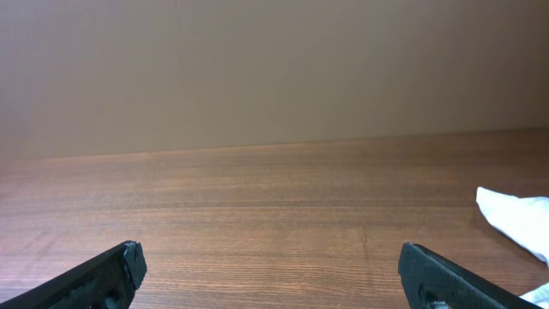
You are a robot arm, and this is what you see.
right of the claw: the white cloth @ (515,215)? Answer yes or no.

yes

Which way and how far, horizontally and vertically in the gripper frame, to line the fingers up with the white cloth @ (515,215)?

27.7cm right / 12.3cm down

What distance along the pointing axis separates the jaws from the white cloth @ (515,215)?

~18.7cm

